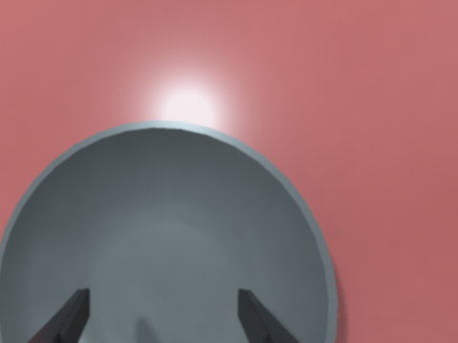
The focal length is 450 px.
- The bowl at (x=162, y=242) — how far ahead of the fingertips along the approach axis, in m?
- 0.043 metres more.
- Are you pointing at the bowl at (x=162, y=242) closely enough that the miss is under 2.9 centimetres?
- yes
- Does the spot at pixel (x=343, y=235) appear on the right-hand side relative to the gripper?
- yes
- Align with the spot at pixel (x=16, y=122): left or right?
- Left, that's it.
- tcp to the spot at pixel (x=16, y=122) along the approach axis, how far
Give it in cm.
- Estimated 7.8 centimetres.
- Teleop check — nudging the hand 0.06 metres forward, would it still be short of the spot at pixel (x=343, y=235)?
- no
